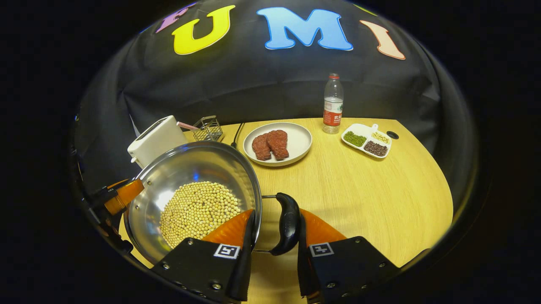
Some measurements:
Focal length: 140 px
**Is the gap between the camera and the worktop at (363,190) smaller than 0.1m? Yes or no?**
No.

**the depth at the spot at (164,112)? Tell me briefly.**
Somewhere near 0.537m.

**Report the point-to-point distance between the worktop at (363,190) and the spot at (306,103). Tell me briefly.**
Roughly 0.426m.

